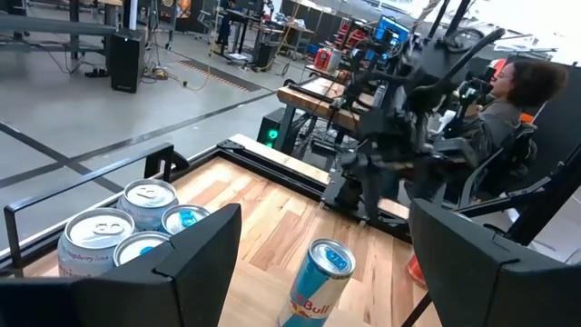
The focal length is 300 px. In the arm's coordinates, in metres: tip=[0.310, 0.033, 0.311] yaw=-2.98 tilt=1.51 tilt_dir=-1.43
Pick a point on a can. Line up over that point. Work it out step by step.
Can: at (317, 282)
Where the gripper would land: below the image
Gap right in the image: about 0.066 m
Gap up in the image: about 0.138 m
Image right, in the arm's axes = (cos(yaw), sin(yaw)) = (cos(-2.98), sin(-2.98)) = (-0.987, -0.161)
Image up, in the arm's axes = (-sin(yaw), cos(yaw)) = (0.161, -0.987)
Move = gap right * image right + gap up * image up = 0.066 * (-0.987, -0.161) + 0.138 * (0.161, -0.987) = (-0.043, -0.147) m
New position = tip + move = (0.310, 0.033) + (-0.043, -0.147) = (0.267, -0.114) m
Length of the move = sqrt((-0.043)^2 + (-0.147)^2) = 0.153 m
Lined up before moving (within 0.02 m)? 0.153 >= 0.02, so no
